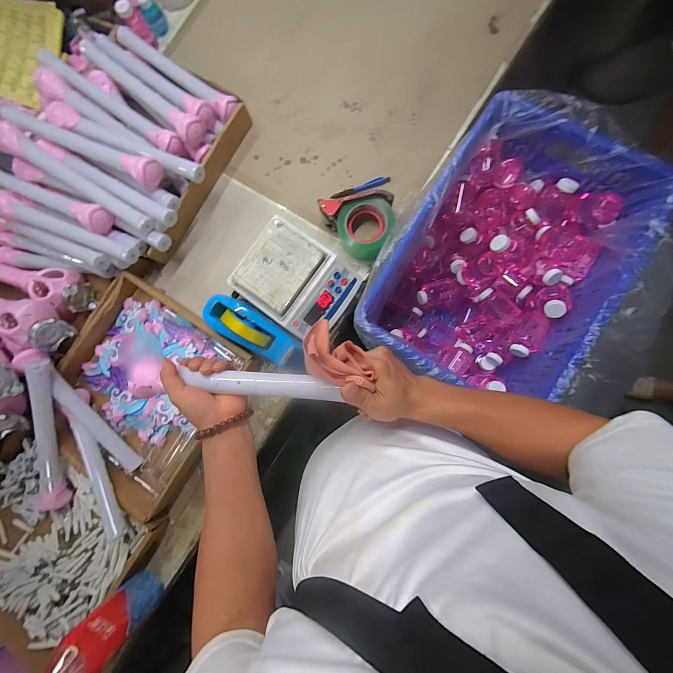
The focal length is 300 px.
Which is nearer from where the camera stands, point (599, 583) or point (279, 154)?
point (599, 583)

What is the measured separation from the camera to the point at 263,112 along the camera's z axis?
0.684 metres

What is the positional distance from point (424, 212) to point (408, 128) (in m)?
0.258

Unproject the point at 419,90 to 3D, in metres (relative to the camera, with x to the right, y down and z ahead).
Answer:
(0.181, -0.539, 0.652)

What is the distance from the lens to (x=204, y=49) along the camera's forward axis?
743 millimetres

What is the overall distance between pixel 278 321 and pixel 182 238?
326 millimetres

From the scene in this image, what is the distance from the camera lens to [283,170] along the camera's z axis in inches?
26.23

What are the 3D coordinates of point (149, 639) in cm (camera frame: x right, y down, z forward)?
(-42.7, 68.9, 66.8)

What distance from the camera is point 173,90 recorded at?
63.0 centimetres

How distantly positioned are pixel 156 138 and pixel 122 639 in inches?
36.49

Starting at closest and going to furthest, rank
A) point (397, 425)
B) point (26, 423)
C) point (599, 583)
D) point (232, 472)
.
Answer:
1. point (599, 583)
2. point (232, 472)
3. point (397, 425)
4. point (26, 423)

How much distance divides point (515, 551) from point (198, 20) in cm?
119.4

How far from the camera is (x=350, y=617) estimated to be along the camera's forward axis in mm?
197

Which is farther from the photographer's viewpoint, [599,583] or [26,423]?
[26,423]

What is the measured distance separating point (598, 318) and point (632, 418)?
0.999 feet

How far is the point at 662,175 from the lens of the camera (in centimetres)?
50.9

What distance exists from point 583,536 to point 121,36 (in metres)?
1.095

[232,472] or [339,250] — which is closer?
[232,472]

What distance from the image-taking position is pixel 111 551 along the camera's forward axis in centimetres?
59.9

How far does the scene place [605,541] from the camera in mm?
166

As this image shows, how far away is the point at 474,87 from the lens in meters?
0.644

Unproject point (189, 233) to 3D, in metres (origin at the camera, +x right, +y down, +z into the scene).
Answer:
(-0.338, -0.237, 0.676)

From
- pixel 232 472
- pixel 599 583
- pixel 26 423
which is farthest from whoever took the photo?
pixel 26 423
